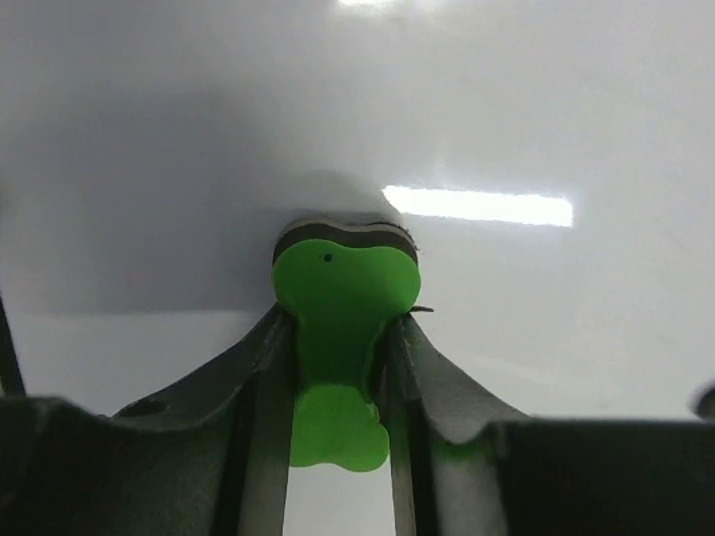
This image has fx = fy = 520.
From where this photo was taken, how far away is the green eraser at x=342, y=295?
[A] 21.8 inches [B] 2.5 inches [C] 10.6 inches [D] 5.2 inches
D

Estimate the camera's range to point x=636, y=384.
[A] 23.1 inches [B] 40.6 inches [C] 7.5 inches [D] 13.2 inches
C

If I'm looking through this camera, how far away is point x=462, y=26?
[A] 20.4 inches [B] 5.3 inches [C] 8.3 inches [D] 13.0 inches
B

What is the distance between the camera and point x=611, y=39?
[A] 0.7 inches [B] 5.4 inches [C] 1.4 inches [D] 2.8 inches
B

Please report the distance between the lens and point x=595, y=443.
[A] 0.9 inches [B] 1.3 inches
B

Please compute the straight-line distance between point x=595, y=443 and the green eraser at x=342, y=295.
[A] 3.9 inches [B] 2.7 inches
A

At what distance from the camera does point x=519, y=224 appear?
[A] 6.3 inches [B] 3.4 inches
A

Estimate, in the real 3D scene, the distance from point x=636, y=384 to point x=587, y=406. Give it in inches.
0.8 inches

